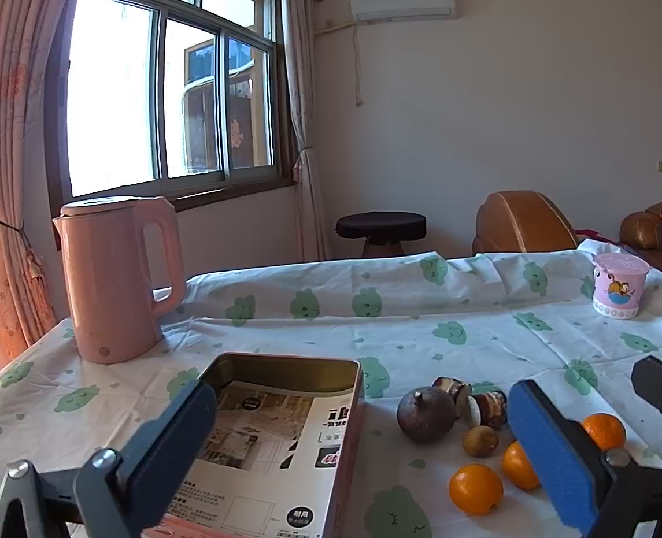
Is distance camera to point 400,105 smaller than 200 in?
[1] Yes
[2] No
1
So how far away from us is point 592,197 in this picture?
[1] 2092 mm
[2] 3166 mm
1
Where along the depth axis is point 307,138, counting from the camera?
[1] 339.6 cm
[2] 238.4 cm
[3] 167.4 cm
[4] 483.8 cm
2
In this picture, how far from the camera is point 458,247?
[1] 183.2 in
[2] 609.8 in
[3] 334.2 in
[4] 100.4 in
4
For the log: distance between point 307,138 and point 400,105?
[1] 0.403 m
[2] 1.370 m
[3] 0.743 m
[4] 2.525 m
3
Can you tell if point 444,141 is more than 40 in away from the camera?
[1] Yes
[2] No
1
